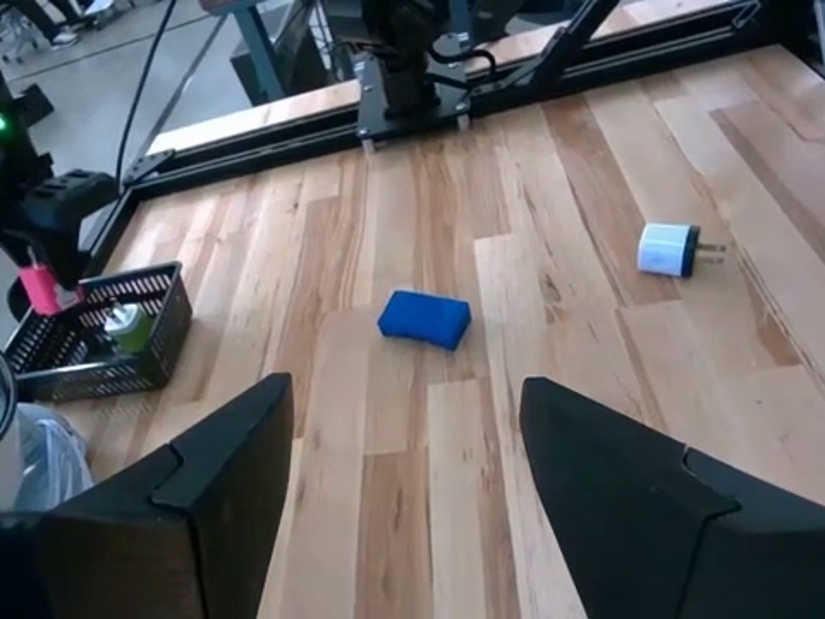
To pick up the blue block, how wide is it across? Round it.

3 cm.

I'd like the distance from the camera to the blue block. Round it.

41 cm.

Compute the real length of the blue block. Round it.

6 cm.

